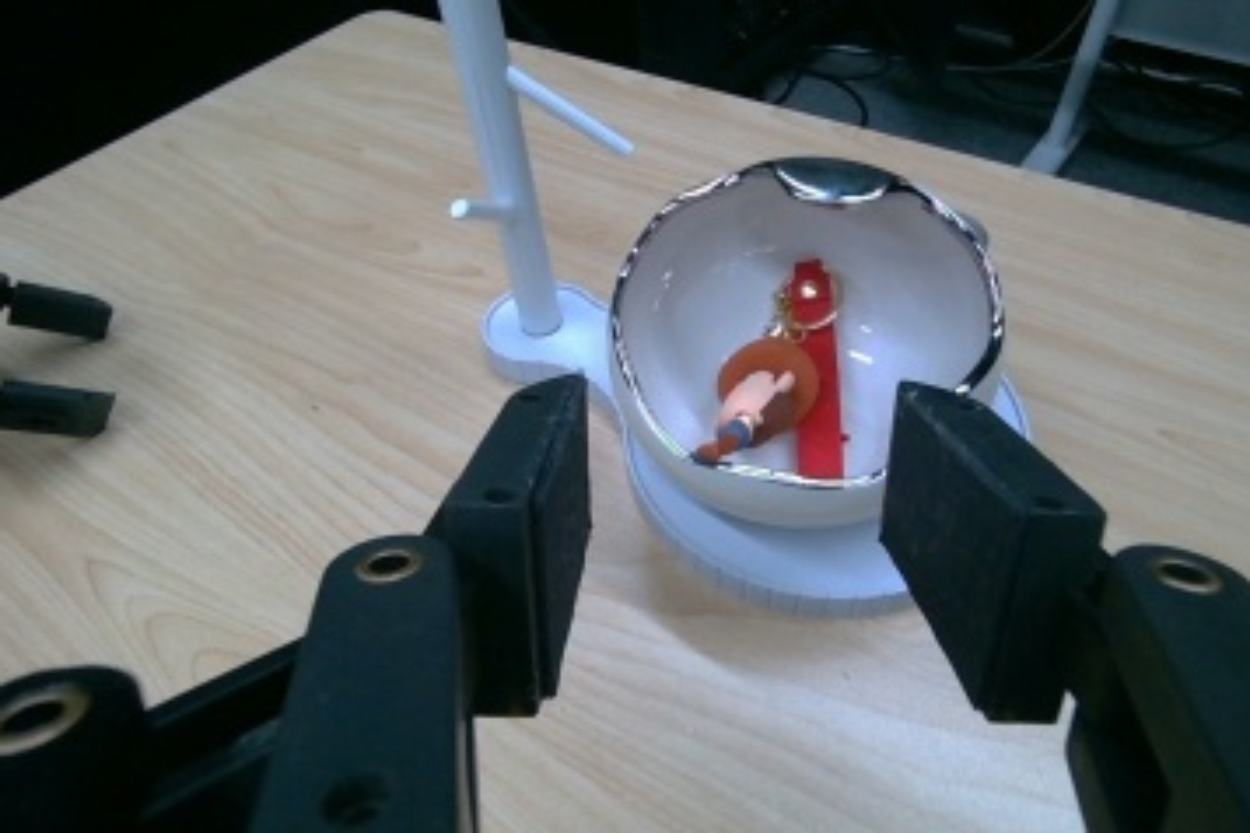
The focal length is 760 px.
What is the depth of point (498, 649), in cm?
7.7
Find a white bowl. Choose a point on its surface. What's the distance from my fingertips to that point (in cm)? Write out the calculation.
Where the fingertips would meet: pixel (738, 457), depth ~ 11.2 cm
White bowl: pixel (712, 243), depth ~ 30.8 cm
Forward = object depth - fingertip depth = 30.8 - 11.2 = 19.6 cm
Right of the fingertips ~ 0.5 cm
Down from the fingertips ~ -7.5 cm
Distance = sqrt(forward**2 + right**2 + down**2) = sqrt(19.6**2 + 0.5**2 + (-7.5)**2) = 21.0 cm
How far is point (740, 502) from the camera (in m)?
0.248
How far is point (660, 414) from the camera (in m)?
0.291
